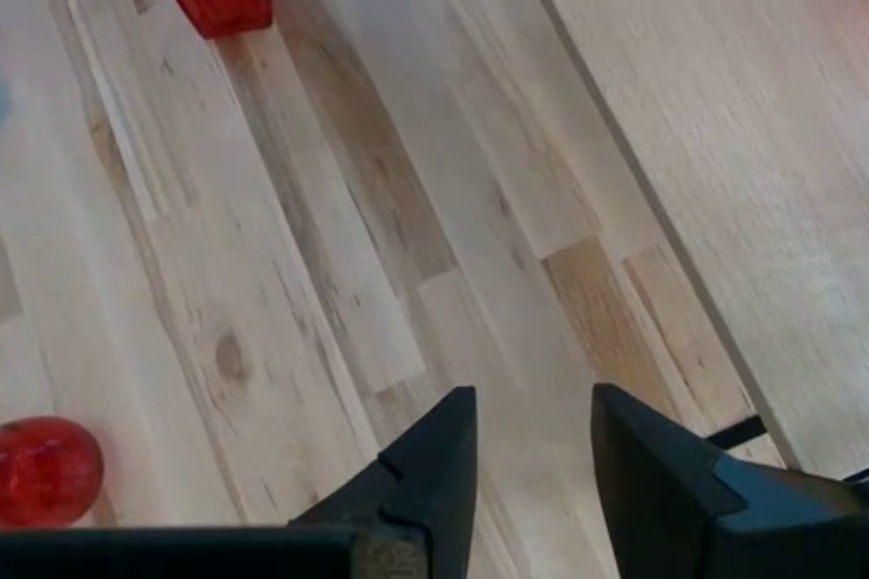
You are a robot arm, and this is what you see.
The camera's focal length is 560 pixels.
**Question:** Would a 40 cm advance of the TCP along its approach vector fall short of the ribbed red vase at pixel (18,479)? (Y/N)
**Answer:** N

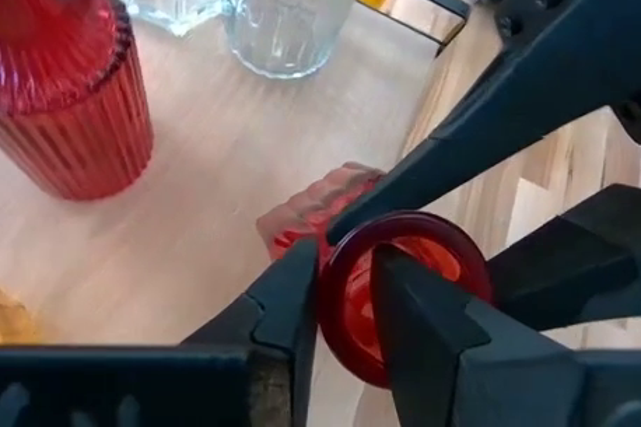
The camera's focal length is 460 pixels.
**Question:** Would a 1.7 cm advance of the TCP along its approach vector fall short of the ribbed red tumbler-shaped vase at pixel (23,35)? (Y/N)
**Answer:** Y

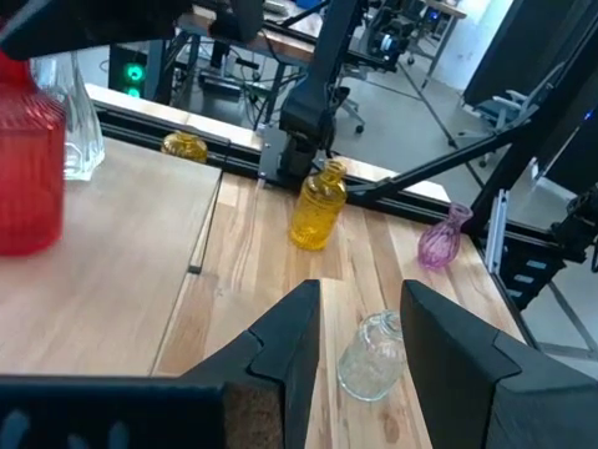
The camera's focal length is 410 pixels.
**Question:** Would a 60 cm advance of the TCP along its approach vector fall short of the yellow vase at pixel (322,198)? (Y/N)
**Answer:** N

